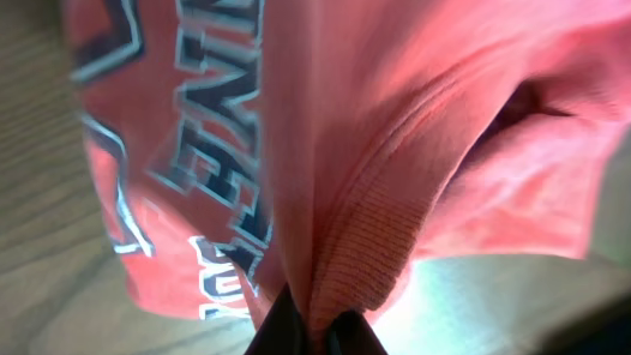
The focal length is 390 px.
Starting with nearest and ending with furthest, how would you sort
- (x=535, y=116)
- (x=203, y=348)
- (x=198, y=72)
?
(x=198, y=72) → (x=535, y=116) → (x=203, y=348)

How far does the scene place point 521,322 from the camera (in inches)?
9.69

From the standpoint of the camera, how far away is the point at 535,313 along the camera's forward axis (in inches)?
9.69

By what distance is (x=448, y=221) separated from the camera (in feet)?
0.666

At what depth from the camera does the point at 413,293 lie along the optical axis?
227 millimetres

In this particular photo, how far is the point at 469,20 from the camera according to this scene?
142 millimetres

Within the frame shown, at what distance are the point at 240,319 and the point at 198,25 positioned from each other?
0.495ft

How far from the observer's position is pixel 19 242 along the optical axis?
182 millimetres

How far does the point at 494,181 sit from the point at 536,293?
9.4 centimetres

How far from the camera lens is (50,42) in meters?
0.159

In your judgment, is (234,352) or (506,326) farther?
(506,326)

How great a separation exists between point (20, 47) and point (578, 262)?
314 millimetres

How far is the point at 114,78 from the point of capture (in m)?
0.156

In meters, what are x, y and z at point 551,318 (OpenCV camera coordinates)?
(0.150, 0.090, 0.249)

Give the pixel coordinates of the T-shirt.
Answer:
[409, 79]

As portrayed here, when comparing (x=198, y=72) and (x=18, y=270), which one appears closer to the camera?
(x=198, y=72)

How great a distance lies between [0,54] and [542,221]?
0.912ft

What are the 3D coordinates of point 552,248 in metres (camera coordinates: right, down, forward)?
(0.140, 0.042, 0.230)
